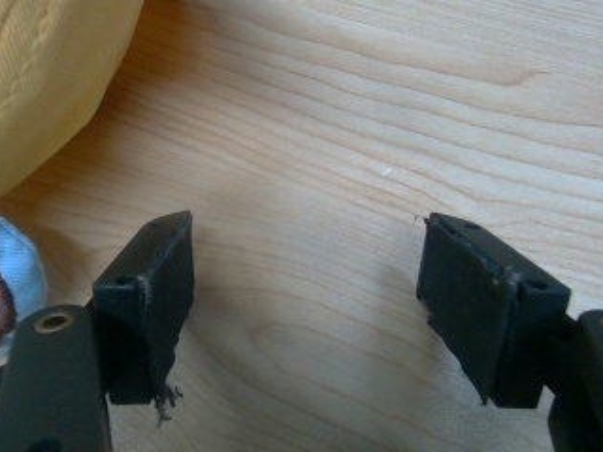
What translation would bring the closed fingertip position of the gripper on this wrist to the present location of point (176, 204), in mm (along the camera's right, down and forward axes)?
(-37, -15, 7)

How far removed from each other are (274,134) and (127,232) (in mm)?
56

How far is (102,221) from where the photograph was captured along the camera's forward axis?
115 millimetres

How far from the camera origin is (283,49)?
0.512 ft

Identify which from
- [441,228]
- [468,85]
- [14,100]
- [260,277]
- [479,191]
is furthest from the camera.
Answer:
[468,85]

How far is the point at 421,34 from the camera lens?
0.543ft

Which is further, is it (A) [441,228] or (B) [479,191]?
(B) [479,191]

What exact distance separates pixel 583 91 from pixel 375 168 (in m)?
0.087

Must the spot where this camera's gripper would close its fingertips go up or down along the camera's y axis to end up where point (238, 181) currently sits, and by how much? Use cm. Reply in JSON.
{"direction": "up", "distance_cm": 2.2}

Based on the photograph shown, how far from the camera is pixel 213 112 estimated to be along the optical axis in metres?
0.139

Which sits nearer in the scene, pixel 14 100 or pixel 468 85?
pixel 14 100

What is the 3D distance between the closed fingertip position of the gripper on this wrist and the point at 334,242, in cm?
1.2

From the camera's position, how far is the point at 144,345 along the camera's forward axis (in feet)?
0.213

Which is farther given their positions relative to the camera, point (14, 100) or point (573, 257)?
point (573, 257)

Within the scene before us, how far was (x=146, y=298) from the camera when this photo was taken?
6.4cm

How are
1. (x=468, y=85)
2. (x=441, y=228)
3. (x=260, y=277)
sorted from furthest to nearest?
(x=468, y=85) → (x=260, y=277) → (x=441, y=228)

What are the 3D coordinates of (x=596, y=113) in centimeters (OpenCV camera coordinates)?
(10.1, -3.9, 15.0)

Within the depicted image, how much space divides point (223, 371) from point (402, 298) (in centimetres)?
5.0

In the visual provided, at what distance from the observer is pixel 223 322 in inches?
4.08

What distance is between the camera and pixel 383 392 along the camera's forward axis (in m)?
0.099

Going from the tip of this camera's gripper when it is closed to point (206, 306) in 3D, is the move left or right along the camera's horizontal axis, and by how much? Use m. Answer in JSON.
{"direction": "left", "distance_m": 0.024}

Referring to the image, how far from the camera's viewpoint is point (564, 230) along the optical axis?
12.6 cm

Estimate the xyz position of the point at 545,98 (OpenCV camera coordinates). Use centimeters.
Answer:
(8.6, -4.5, 15.2)

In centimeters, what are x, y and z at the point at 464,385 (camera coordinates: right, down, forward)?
(3.9, 3.8, 10.1)

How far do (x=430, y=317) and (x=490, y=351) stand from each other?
0.035 meters

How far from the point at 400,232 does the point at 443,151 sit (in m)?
0.035
